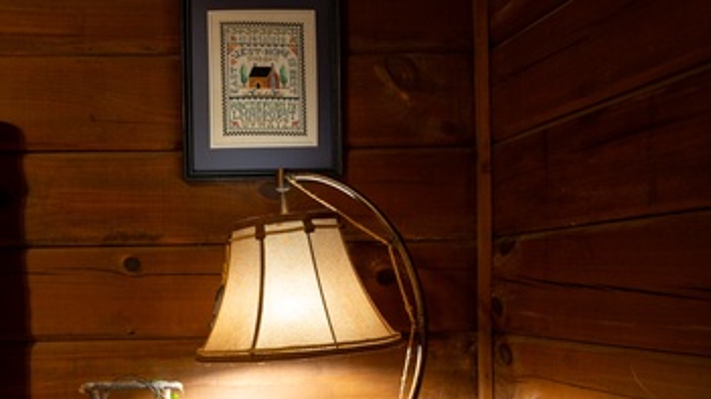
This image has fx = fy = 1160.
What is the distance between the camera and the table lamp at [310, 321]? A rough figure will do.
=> Roughly 148 cm
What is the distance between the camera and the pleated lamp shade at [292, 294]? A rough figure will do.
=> Roughly 150 cm
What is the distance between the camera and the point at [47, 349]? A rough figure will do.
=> Roughly 181 cm
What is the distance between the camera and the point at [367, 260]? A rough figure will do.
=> Roughly 184 cm
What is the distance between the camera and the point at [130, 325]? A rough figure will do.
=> Roughly 182 cm
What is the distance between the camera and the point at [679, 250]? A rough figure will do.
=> Roughly 138 cm
